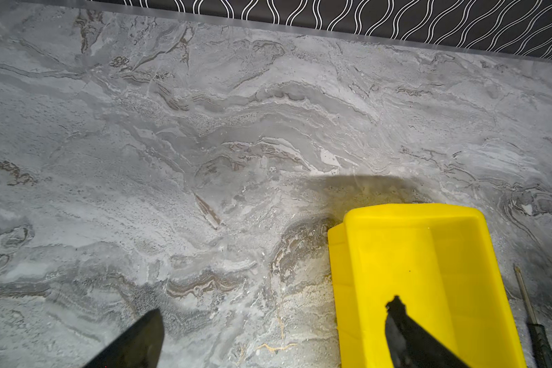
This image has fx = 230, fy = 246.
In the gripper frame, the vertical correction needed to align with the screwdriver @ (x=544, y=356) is 0.227 m down.
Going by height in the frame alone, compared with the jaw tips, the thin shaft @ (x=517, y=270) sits higher.
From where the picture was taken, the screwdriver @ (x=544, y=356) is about 0.304 m away.
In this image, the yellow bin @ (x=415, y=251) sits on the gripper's right.
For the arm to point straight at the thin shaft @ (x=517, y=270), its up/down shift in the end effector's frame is 0.154 m down.
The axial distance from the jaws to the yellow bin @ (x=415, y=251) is 0.194 m.
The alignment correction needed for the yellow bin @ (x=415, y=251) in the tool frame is 0.193 m to the right and 0.122 m down.
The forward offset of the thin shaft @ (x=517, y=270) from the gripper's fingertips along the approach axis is 0.193 m.
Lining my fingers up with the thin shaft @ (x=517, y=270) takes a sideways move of 0.353 m to the right.
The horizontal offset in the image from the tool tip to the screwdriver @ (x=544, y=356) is 0.354 m to the right.
